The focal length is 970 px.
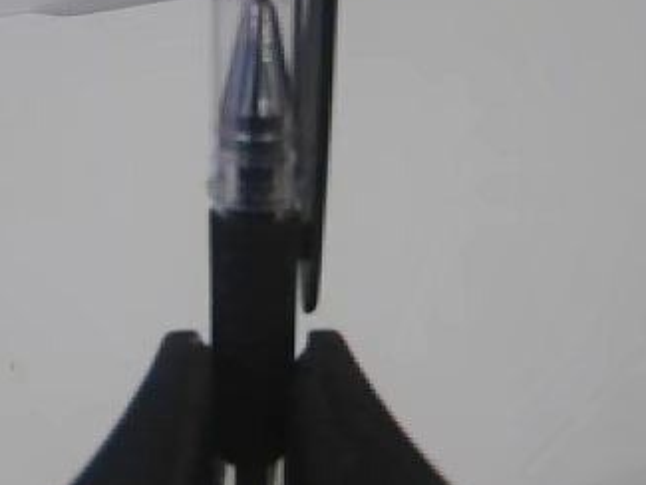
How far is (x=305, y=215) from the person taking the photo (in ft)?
0.345

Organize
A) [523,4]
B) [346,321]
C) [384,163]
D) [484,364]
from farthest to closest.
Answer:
[523,4] → [384,163] → [346,321] → [484,364]

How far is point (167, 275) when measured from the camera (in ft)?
1.695

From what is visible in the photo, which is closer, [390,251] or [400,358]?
[400,358]

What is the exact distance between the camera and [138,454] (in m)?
0.088

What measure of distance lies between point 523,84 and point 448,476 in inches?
11.16

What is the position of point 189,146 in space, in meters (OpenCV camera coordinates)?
(-0.084, -0.061, 0.610)

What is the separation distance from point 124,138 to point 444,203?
0.750ft

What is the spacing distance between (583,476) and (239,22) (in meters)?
0.323

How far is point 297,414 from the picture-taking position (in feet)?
0.326

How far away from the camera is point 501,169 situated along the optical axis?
533mm

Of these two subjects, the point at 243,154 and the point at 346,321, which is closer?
the point at 243,154

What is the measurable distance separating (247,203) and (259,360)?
0.060ft

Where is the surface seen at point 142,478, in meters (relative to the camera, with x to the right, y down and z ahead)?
(-0.015, 0.020, 0.085)

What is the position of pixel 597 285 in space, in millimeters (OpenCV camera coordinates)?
(124, 19, 456)

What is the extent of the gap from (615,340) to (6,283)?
0.317 metres

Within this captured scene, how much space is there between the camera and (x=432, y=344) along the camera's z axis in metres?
0.445

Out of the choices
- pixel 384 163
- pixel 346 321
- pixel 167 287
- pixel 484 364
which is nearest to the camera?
pixel 484 364

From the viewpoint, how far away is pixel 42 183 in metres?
0.607

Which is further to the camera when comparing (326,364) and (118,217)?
(118,217)

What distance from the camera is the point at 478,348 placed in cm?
43.8

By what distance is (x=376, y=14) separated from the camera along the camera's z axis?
70.1 cm

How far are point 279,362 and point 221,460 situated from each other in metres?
0.012
